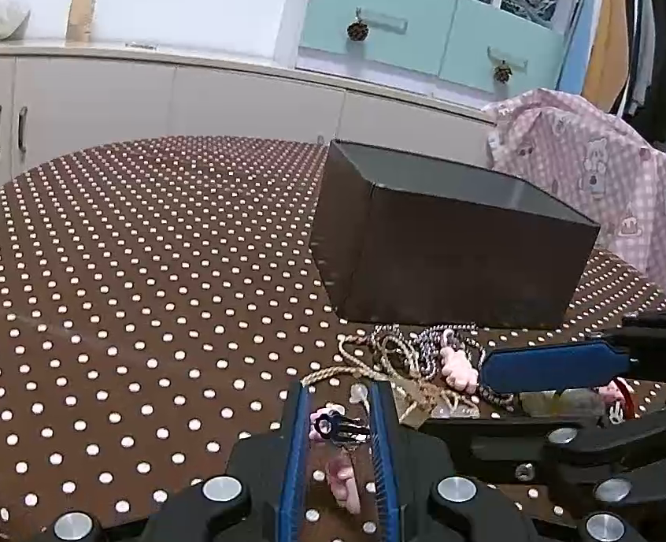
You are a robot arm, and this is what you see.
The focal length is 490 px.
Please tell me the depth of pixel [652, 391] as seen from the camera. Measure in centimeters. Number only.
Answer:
22.7
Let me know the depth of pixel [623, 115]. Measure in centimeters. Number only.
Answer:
123.8
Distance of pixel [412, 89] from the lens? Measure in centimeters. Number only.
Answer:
117.2
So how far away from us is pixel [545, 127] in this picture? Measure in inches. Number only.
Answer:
42.3
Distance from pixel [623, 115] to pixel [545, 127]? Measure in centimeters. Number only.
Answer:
41.6
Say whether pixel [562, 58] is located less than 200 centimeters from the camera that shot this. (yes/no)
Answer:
Yes
